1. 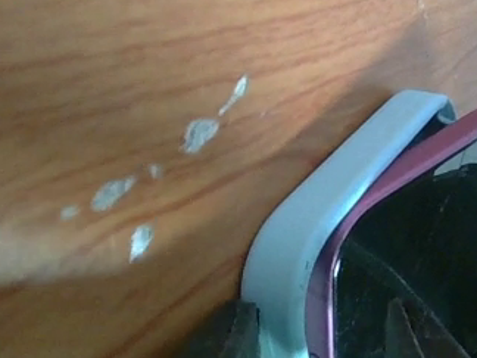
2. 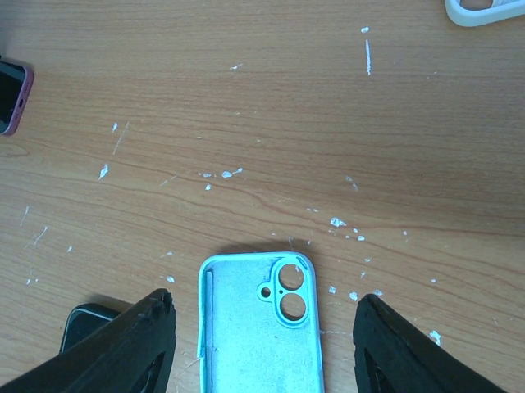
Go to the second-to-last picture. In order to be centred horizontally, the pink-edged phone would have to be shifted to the left.
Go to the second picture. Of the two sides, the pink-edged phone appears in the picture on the left.
